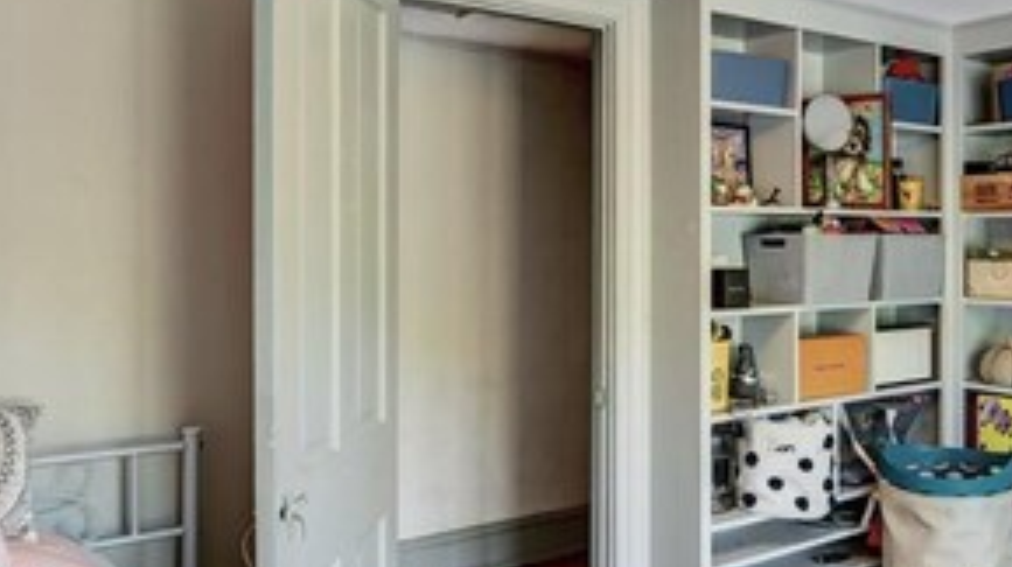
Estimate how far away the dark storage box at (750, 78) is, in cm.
298.4
